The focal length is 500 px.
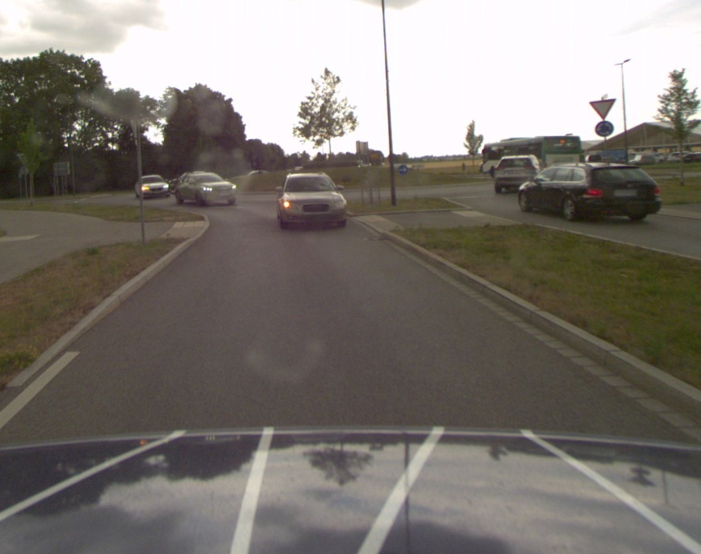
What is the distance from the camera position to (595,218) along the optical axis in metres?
12.5

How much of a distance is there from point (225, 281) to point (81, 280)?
2.28 m

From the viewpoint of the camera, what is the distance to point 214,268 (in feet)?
27.9

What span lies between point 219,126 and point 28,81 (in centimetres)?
2515

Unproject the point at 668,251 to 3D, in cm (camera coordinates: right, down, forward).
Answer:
(547, -55, 998)

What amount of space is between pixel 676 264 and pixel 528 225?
18.3 ft

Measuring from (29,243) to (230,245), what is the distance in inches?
237

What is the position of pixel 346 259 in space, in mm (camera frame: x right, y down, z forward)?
(-131, -343, 9505)

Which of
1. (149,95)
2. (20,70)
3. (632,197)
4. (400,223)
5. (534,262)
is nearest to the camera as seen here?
(534,262)

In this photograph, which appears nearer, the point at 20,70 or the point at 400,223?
the point at 400,223

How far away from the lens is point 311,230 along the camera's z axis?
542 inches

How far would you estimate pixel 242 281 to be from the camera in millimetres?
7703

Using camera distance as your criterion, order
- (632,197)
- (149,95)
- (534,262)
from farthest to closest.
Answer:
(149,95) → (632,197) → (534,262)

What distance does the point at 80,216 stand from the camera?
764 inches

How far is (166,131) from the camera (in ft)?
221

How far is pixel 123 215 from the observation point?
18.8 metres

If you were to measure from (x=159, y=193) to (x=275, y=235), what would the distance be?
19.1 meters

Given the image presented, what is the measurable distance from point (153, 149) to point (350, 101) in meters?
30.5

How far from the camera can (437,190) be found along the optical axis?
2761 centimetres

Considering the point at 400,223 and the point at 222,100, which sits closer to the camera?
the point at 400,223

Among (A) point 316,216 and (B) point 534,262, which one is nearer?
(B) point 534,262

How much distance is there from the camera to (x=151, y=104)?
58.1 m

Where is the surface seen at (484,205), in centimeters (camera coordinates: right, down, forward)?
(479, -273, 1950)
